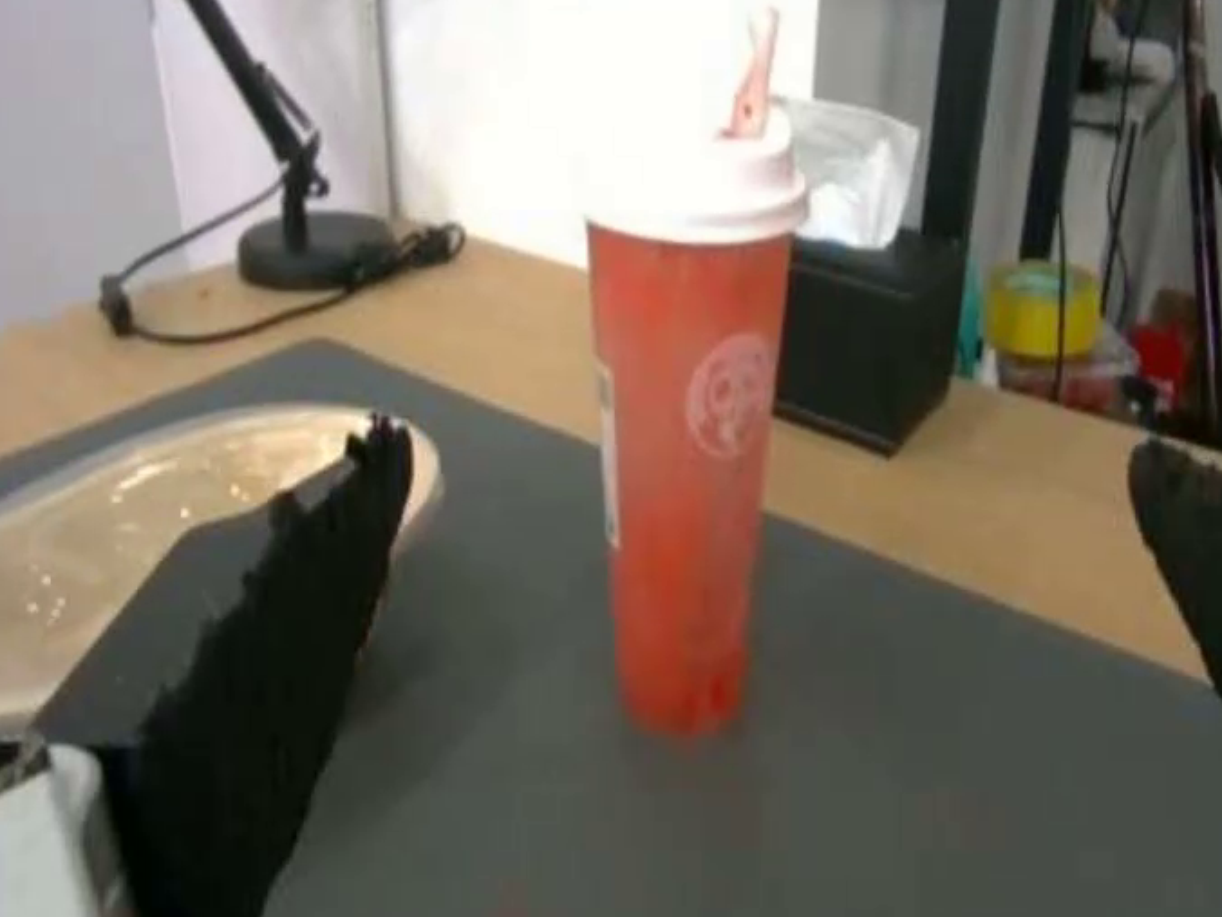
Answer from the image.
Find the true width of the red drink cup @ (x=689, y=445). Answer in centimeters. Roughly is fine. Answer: ~7 cm.
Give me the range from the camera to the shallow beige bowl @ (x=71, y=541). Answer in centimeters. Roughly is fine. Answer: ~37 cm.
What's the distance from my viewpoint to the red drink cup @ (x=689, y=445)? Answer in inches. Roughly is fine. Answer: ~13 in.
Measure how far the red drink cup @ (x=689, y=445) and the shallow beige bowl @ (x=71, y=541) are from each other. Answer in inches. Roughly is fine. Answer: ~11 in.
